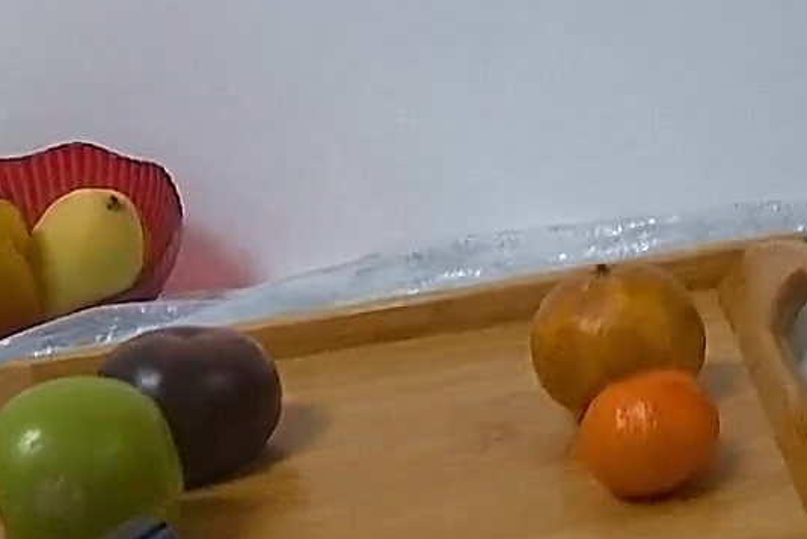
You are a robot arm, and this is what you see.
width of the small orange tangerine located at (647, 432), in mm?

36

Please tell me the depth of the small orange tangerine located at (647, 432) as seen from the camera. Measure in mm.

281

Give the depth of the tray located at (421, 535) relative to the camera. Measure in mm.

296

